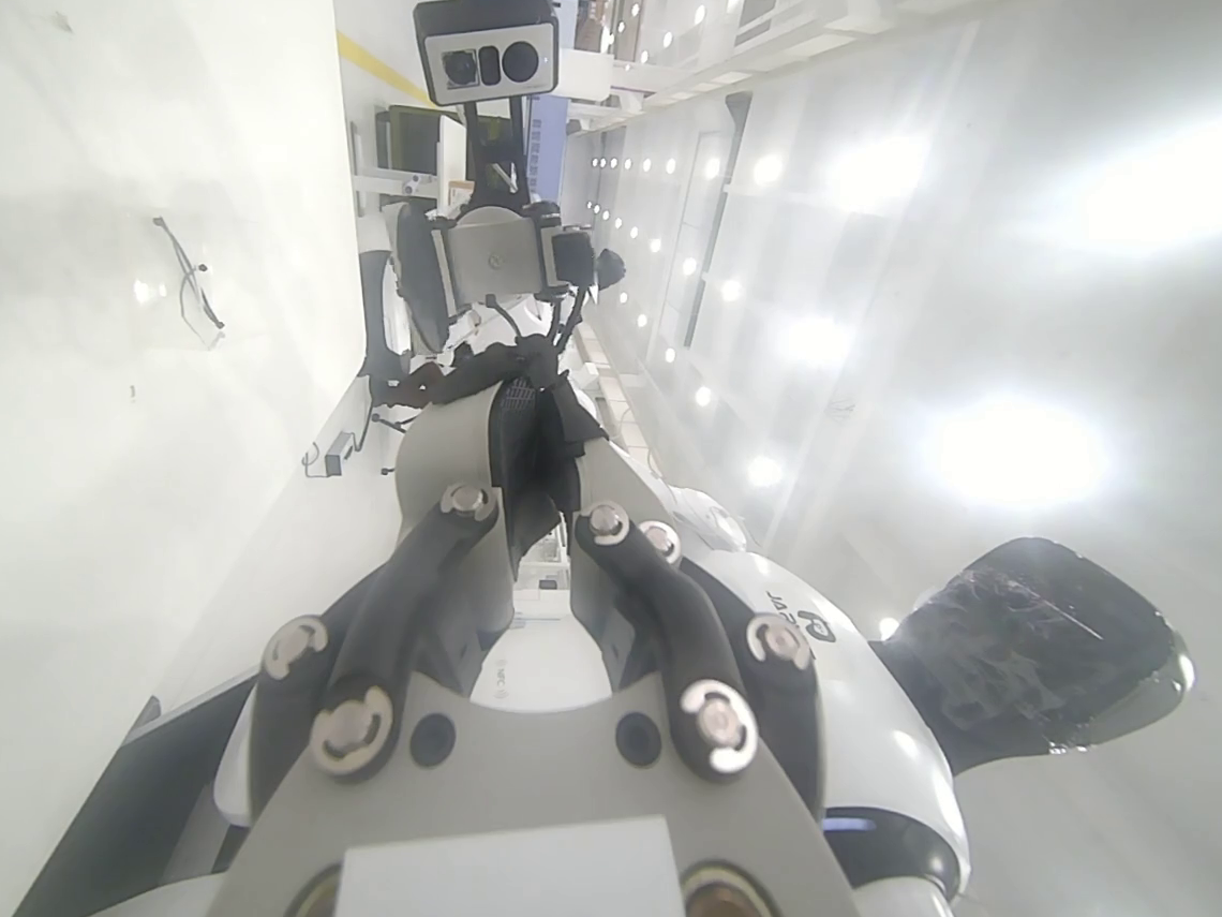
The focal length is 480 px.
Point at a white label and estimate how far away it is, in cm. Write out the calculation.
Pixel: (591, 896)
Edges: (339, 892), (680, 892)
Apparent span = 680 − 339 = 341 px
Real span ≈ 3.2 cm
Distance from the camera = focal length × real span ÷ apparent span = 480 × 3.2 ÷ 341 = 4.5 cm
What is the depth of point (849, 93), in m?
4.979
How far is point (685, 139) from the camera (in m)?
6.668
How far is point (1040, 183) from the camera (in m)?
3.843
